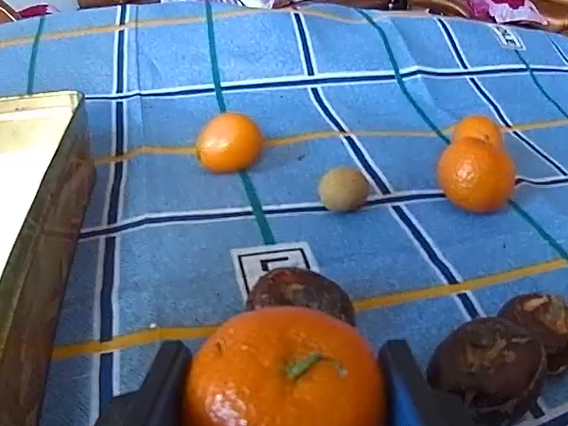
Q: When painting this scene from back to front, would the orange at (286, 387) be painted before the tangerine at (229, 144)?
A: No
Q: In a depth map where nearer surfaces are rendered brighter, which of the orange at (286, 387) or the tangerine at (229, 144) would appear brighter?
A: The orange
